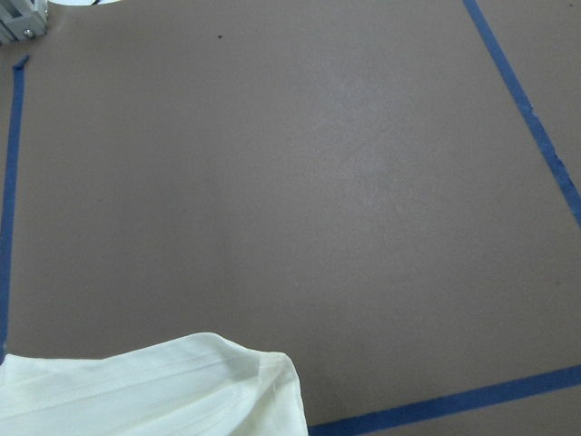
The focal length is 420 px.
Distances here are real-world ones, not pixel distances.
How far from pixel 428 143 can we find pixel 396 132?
0.083ft

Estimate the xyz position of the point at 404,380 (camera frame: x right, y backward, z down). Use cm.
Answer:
(6.6, -24.7, 9.6)

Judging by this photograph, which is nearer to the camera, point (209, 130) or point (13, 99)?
point (209, 130)

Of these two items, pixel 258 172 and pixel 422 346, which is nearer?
pixel 422 346

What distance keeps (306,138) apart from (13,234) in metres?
0.232

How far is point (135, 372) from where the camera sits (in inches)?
10.37

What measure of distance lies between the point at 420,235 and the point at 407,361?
0.269 ft

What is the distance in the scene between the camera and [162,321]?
27.7 cm

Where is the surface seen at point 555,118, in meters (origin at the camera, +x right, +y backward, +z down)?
(0.192, -0.305, -0.072)

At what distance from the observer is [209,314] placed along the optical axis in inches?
10.84

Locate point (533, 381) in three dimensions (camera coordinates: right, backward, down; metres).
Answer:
(0.139, -0.240, 0.094)

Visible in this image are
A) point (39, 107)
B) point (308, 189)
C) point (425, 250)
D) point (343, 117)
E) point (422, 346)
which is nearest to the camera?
point (422, 346)

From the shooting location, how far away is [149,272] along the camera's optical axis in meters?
0.291

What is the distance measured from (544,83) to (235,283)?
0.902ft

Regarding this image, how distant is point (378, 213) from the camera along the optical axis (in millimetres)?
291

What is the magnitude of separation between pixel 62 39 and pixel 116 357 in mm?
301

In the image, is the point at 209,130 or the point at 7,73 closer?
the point at 209,130

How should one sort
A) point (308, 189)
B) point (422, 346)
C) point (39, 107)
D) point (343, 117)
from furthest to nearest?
point (39, 107)
point (343, 117)
point (308, 189)
point (422, 346)

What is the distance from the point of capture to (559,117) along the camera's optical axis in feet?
1.002

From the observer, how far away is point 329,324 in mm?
265

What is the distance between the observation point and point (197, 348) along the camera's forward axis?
0.266m

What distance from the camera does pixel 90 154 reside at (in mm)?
336

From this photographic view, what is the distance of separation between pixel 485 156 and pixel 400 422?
187 millimetres
